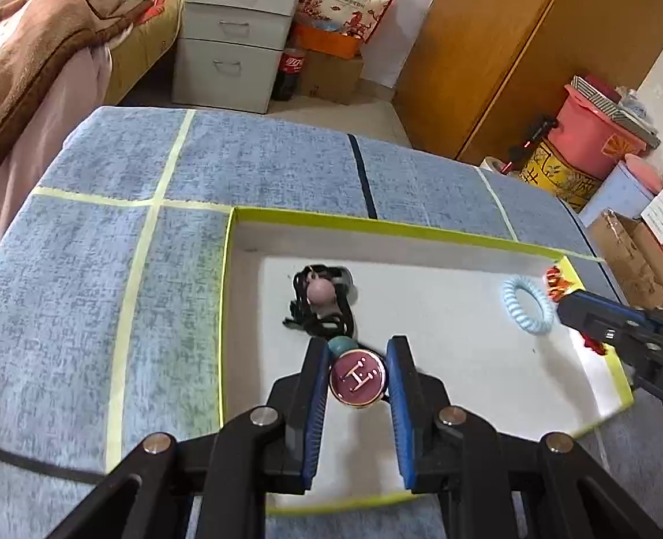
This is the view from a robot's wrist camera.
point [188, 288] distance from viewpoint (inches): 7.2
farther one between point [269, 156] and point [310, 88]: point [310, 88]
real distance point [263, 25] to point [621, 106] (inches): 46.7
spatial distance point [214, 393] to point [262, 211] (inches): 3.9
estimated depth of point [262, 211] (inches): 7.6
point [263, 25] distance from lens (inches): 38.2
